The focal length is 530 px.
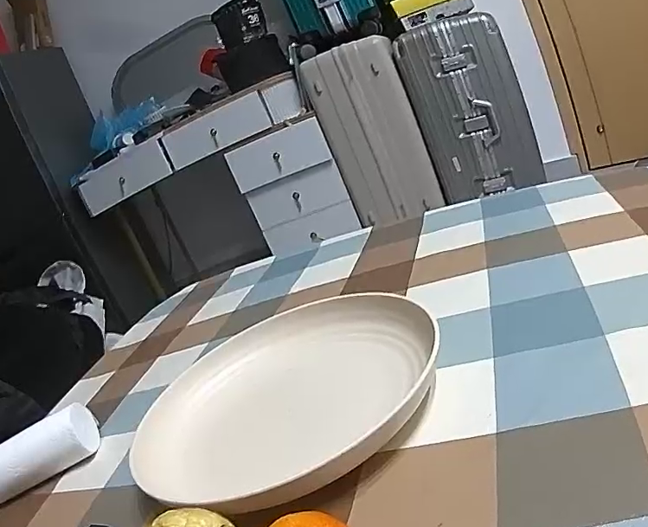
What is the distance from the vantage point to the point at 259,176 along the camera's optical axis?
6.146 ft

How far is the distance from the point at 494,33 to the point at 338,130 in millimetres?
612

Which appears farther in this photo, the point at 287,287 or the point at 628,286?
the point at 287,287

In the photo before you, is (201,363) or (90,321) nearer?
(201,363)

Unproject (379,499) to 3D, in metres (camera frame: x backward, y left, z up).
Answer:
(-0.214, -0.024, -0.102)

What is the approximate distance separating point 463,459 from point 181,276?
2362mm

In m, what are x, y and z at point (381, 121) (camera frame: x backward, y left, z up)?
(-1.723, -0.185, 0.479)

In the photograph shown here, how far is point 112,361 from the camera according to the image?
0.580m

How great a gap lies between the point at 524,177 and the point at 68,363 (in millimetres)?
1474

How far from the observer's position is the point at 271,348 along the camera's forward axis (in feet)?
1.280

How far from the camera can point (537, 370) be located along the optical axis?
0.257 meters

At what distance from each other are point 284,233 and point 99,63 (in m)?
1.347

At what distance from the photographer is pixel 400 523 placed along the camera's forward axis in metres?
0.196

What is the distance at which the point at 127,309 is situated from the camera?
2167mm

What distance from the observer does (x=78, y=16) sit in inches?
87.46

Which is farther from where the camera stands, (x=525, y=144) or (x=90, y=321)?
(x=525, y=144)

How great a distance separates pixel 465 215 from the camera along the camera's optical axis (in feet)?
1.809

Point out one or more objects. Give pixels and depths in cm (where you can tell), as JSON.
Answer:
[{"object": "plate", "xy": [412, 394]}, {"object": "white paper roll", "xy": [31, 455], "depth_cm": 35.5}]
